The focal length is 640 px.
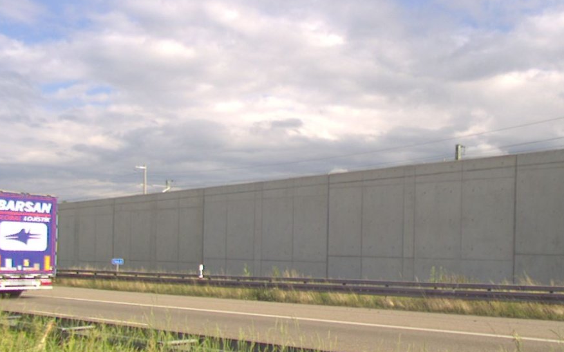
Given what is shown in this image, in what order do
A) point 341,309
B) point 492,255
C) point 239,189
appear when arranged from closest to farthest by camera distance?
1. point 341,309
2. point 492,255
3. point 239,189

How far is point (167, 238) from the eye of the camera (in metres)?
41.6

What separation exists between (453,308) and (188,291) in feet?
45.8

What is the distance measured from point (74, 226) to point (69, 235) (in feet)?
1.11

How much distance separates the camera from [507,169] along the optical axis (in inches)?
1002

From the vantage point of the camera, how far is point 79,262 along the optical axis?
79.2 feet

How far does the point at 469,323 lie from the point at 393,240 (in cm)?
1277

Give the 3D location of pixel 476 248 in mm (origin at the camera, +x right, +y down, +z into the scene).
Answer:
(8141, 2903, 26151)

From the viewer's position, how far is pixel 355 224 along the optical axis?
30.8 metres

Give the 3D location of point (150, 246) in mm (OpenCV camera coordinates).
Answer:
(-8492, 4566, 42798)

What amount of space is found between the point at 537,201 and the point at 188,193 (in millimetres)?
22450

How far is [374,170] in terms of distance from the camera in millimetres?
30383

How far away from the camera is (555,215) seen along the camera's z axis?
940 inches

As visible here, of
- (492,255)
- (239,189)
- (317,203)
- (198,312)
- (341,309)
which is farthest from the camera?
(239,189)

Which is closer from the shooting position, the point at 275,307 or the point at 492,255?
the point at 275,307

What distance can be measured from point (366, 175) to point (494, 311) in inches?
494

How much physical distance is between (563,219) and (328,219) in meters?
11.9

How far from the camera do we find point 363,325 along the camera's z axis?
50.6 ft

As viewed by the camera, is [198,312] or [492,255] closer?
[198,312]

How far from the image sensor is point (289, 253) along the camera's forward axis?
3378 cm

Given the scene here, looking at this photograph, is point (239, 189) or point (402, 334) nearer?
point (402, 334)

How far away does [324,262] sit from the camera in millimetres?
32012

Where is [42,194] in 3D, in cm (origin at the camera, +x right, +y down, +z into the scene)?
(-834, 66, 2346)
